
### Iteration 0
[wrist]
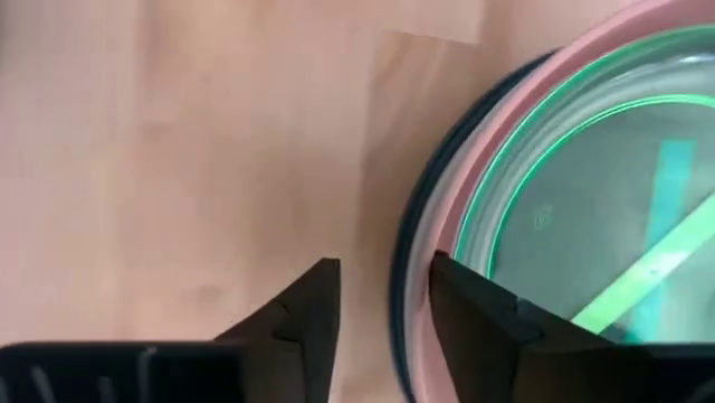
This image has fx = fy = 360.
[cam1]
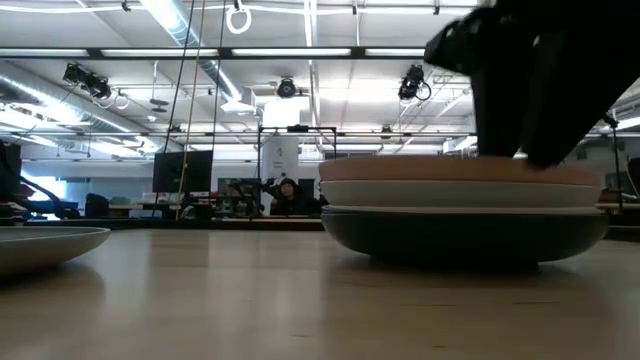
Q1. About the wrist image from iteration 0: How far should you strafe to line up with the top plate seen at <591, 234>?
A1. Right by 3.2 inches


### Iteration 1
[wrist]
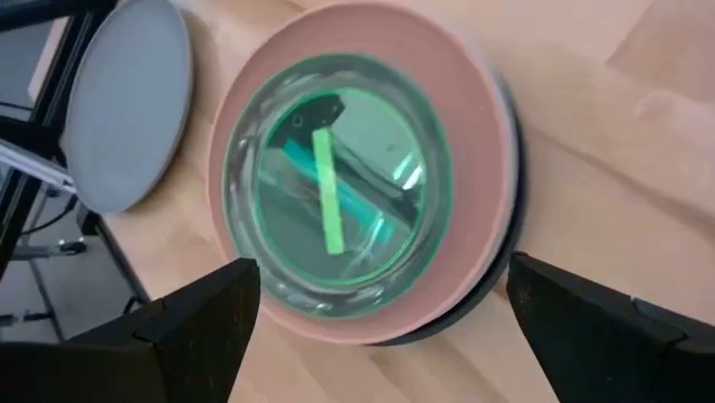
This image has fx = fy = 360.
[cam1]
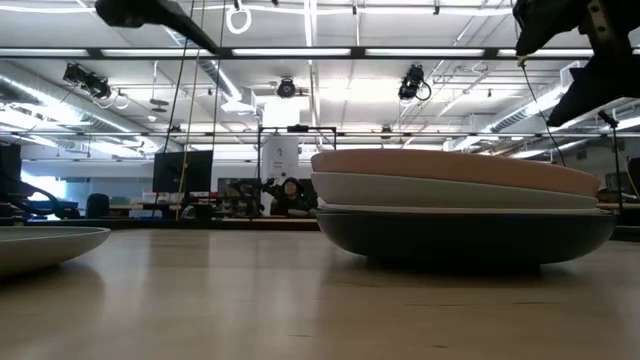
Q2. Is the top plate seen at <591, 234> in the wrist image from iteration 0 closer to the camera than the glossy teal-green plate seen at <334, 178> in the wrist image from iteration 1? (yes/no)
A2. Yes

